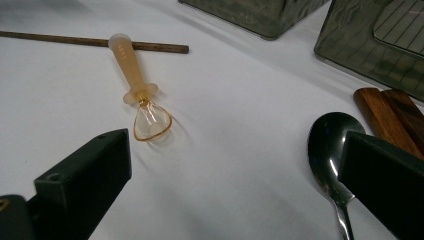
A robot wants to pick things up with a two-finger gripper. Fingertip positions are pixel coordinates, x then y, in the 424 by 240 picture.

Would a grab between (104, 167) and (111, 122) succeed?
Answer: No

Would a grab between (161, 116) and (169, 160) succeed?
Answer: Yes

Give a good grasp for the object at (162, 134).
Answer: [[155, 122], [162, 158]]

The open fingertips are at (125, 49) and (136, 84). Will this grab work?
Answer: No

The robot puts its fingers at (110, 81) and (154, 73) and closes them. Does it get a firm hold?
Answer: Yes

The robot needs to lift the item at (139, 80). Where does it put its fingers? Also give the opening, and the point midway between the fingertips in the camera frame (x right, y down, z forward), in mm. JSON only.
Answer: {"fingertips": [[109, 78], [152, 64]], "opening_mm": 38, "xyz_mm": [-70, -43, 188]}

